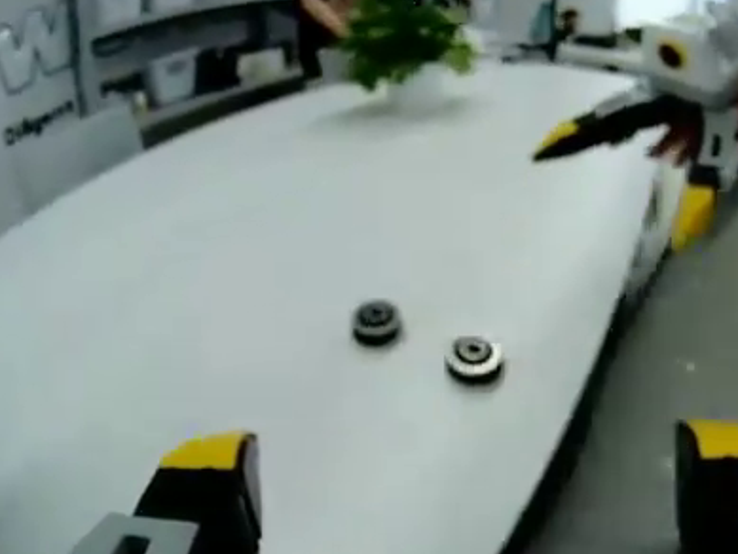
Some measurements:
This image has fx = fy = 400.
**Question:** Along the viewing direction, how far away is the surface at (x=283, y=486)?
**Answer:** 0.243 m.

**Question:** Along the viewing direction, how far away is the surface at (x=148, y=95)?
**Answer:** 1.952 m.

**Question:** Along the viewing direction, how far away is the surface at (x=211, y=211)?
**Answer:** 0.582 m.

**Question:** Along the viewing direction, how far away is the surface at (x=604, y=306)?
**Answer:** 0.301 m.

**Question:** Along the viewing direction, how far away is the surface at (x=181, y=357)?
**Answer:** 0.354 m.

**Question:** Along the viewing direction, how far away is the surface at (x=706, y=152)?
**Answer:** 0.218 m.

